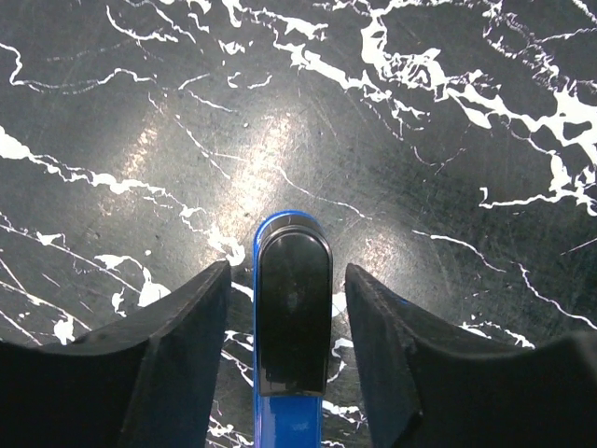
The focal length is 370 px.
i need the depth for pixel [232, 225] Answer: 0.187 m.
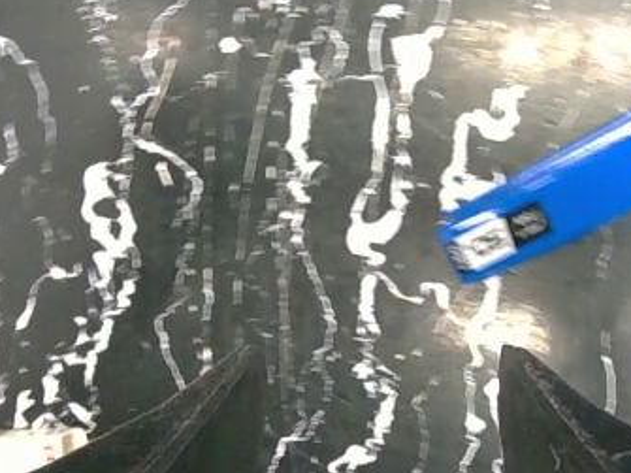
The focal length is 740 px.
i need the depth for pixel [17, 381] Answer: 0.388 m.
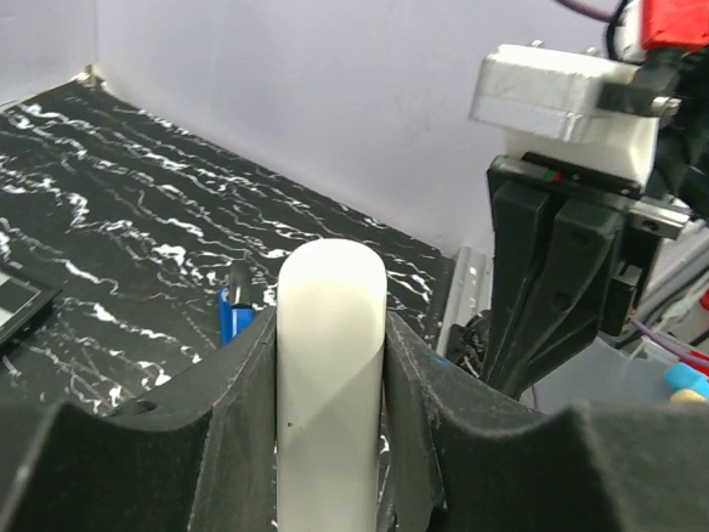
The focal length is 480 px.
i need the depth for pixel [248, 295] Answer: 0.538 m.
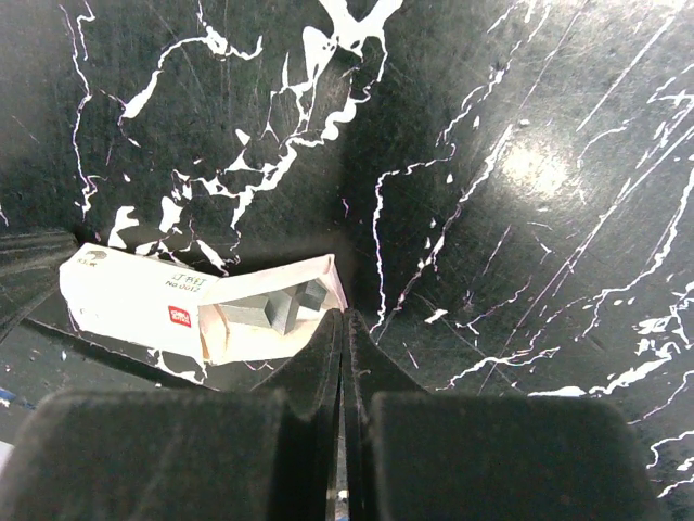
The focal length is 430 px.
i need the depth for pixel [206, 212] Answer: 0.144 m.
